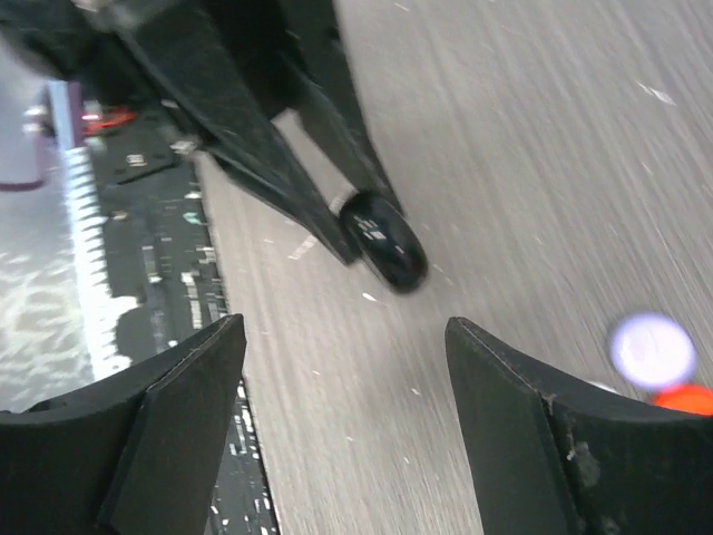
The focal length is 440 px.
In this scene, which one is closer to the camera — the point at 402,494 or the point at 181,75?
the point at 181,75

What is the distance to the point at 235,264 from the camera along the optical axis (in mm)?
370

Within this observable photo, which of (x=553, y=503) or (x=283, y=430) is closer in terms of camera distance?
(x=553, y=503)

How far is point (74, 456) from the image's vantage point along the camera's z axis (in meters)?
0.06

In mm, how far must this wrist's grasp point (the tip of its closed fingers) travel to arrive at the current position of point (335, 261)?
207

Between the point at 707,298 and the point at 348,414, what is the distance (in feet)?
0.88

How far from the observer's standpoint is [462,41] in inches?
14.49

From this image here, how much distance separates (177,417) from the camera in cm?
9.6

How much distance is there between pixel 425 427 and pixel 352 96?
24.4 cm

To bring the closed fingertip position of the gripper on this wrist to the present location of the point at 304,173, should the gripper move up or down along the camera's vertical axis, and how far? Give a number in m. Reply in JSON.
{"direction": "up", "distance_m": 0.055}

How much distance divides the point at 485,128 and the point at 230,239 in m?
0.23

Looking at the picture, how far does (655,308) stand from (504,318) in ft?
0.34

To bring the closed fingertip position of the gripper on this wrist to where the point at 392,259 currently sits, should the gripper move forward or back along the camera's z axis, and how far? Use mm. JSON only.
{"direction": "forward", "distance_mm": 21}

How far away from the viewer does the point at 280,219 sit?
1.214 feet

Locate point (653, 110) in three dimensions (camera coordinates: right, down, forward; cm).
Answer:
(23.1, -12.3, 32.9)

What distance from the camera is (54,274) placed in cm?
39.8

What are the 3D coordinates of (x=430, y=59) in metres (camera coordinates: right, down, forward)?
(0.068, -0.181, 0.371)

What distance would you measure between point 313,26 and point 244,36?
2.7 cm

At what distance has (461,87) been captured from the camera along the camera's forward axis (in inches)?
14.22

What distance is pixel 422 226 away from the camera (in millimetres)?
346

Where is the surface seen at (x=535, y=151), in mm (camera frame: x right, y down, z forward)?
(145, -95, 341)

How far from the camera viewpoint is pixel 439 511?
0.31 m

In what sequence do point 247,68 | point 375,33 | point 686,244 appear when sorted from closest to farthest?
1. point 247,68
2. point 686,244
3. point 375,33

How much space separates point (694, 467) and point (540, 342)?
28.9 cm

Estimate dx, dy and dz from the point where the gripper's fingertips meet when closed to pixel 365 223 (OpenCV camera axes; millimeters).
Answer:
(8, -37, 23)

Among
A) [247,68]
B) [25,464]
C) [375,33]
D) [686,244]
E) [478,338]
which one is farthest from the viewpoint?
[375,33]

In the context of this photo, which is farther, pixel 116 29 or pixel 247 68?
pixel 247 68
